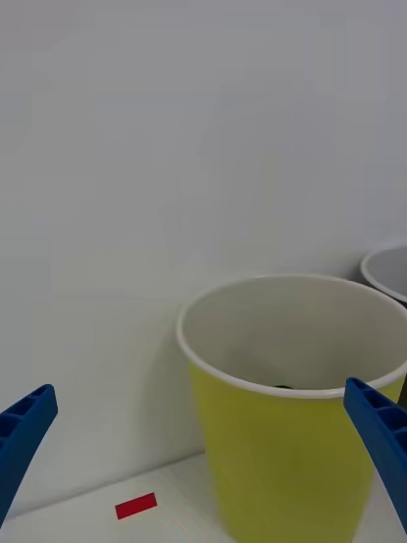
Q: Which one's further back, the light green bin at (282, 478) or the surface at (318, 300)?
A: The surface at (318, 300).
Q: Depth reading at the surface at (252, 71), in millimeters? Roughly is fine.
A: 355 mm.
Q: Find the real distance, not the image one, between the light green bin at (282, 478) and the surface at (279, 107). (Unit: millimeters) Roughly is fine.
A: 330 mm.
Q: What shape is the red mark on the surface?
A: A small rectangle
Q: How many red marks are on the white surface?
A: Just one
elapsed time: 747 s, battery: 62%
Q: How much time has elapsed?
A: The elapsed time is 747 seconds.
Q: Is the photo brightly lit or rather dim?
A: Rather dim
